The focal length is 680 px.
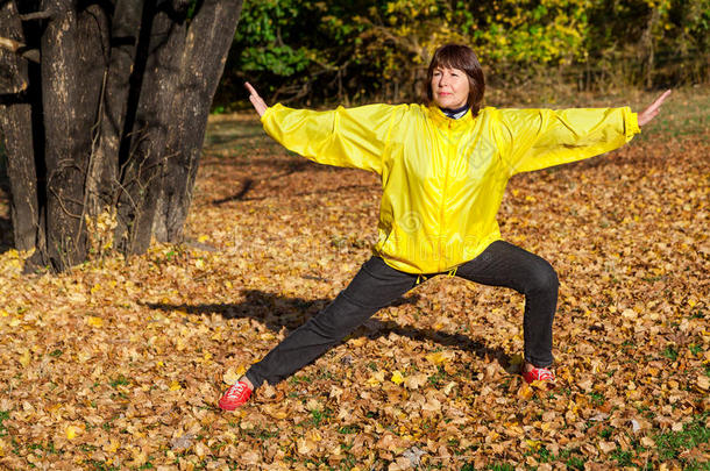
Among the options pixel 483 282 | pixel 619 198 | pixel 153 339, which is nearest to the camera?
pixel 483 282

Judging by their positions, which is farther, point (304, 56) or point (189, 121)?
point (304, 56)

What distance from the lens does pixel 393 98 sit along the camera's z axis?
20000 mm

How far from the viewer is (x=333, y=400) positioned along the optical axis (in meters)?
4.65

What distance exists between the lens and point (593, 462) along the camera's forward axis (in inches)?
146

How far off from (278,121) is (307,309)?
9.39 feet

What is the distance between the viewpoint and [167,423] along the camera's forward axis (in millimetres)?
4430

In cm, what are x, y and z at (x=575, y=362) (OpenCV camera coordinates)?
(158, 91, 491)

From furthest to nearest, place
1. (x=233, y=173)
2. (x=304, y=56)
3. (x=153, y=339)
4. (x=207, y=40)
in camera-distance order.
(x=304, y=56), (x=233, y=173), (x=207, y=40), (x=153, y=339)

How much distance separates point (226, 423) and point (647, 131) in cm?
1252

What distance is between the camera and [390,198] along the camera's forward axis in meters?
3.86

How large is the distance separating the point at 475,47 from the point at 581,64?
7304mm

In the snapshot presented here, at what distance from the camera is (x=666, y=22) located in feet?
67.9

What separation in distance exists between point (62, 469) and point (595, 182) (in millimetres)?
8634

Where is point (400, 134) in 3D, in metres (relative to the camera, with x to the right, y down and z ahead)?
(0.25, -0.55, 3.75)

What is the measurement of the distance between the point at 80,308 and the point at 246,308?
153 cm

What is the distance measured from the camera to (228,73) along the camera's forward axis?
23.8 metres

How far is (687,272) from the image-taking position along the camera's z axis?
21.5 feet

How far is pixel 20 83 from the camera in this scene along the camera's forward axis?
697cm

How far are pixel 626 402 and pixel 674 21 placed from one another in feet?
66.5

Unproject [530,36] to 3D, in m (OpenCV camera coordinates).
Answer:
(4.21, -4.78, 16.45)

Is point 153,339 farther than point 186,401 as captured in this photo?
Yes

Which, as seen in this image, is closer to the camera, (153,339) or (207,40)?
(153,339)
